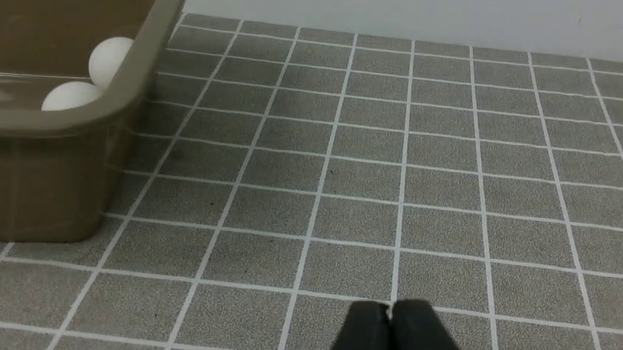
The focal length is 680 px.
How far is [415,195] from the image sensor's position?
39.3 centimetres

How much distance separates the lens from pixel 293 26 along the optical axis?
57.8cm

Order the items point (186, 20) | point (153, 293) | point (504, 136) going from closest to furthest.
point (153, 293), point (504, 136), point (186, 20)

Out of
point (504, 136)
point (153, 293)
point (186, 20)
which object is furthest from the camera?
point (186, 20)

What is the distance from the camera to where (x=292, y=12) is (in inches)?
22.74

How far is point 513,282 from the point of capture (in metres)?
0.34

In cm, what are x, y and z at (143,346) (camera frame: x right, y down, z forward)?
(-7.2, 7.5, 30.6)

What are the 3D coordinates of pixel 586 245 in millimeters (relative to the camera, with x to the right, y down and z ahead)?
(148, 38, 360)

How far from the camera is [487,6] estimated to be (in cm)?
54.9

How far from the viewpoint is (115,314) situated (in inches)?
12.68

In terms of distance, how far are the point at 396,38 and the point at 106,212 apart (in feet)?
0.97

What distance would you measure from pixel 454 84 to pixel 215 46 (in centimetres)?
19.0

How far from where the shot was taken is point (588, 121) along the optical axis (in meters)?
0.46

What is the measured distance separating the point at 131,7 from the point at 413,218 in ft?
0.77

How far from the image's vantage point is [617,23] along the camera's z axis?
1.772 ft

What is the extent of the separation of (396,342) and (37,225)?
291 millimetres

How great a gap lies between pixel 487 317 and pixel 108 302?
17.7cm

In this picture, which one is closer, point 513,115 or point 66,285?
point 66,285

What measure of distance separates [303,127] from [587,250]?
192mm

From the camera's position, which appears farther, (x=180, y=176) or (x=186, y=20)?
(x=186, y=20)

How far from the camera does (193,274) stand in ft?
1.12

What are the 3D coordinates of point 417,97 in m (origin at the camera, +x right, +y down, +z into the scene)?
(0.076, -0.055, 0.484)

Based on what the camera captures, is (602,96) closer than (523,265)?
No
